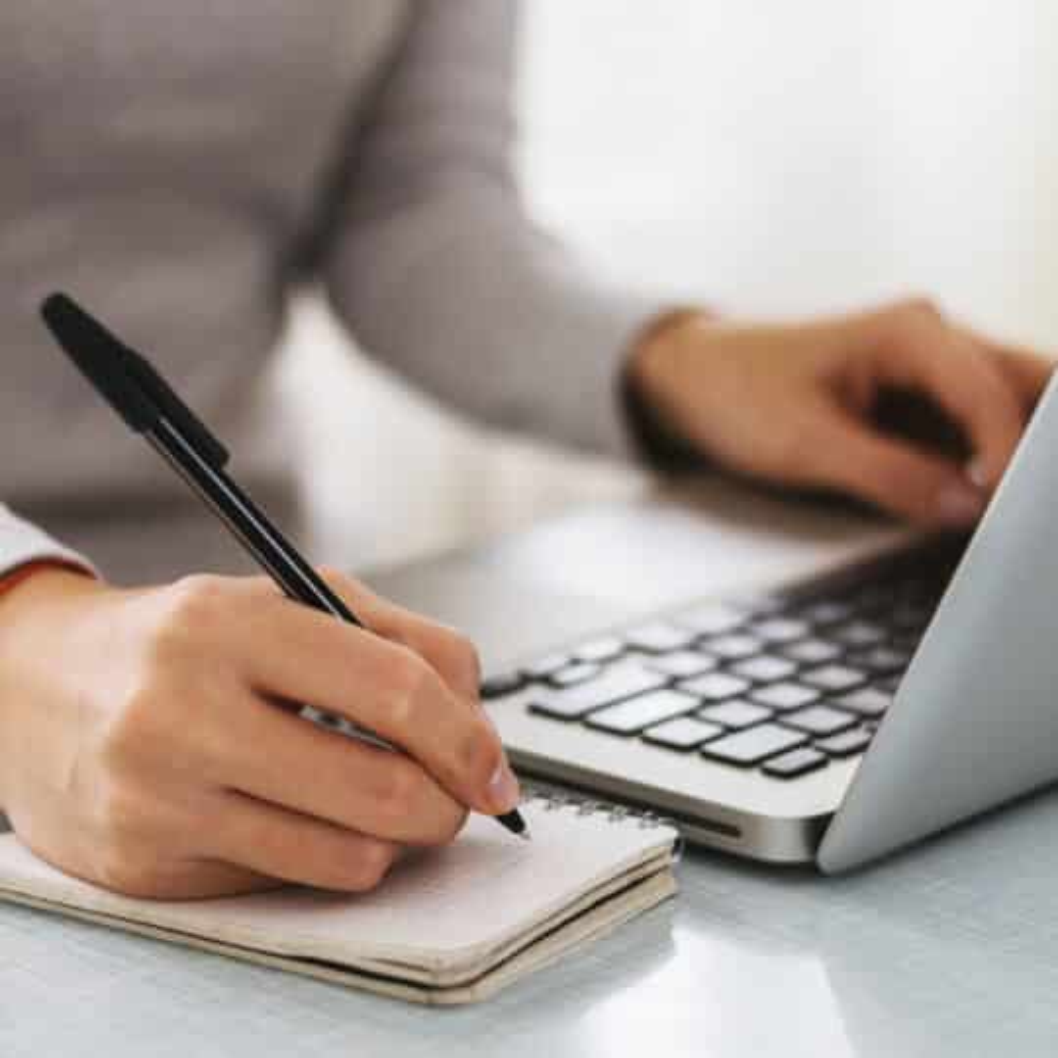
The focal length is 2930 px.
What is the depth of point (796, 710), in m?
0.695
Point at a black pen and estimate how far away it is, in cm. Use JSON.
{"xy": [194, 459], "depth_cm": 62.8}
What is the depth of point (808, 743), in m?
0.671
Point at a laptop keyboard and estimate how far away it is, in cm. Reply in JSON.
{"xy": [753, 669], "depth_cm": 72.8}
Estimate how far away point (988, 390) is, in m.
0.902
